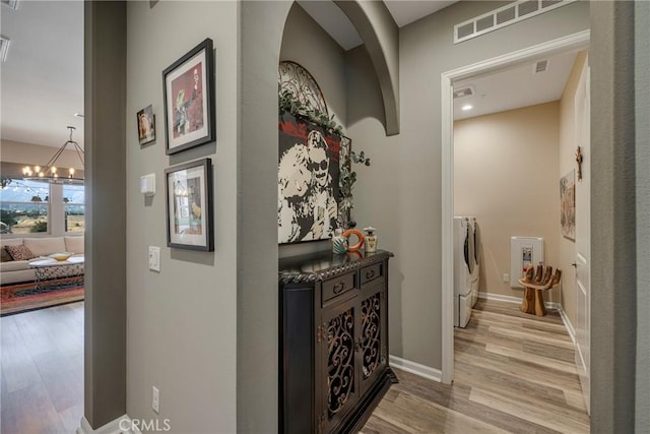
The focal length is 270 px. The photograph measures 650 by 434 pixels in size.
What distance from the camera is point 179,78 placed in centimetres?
124

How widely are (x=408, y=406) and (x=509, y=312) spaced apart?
2704mm

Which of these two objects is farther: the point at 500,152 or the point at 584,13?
the point at 500,152

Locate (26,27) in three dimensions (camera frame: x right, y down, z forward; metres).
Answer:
(-2.66, -1.68, 2.39)

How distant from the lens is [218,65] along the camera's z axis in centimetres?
107

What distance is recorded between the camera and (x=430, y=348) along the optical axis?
2240 mm

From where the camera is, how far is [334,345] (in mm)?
1570

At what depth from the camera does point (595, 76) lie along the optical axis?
2.19ft

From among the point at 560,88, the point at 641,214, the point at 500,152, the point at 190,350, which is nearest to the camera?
the point at 641,214

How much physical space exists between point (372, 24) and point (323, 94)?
65cm

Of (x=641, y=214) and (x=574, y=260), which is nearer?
(x=641, y=214)

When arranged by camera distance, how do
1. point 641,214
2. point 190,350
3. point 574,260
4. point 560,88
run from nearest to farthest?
1. point 641,214
2. point 190,350
3. point 574,260
4. point 560,88

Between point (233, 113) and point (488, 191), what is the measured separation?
14.7 feet

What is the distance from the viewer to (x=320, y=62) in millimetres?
2393

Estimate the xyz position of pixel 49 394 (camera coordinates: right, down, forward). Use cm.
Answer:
(-211, 136, 206)

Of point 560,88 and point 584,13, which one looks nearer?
point 584,13

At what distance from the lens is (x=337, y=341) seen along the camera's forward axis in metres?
1.60

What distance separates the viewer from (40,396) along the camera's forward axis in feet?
6.67

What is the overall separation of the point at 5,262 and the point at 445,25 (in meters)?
7.95

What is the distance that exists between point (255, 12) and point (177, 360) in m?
1.57

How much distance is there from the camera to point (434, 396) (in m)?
2.00

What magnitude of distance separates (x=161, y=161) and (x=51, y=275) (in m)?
6.14

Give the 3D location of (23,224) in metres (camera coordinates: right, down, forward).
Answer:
(-6.74, 0.16, 6.00)
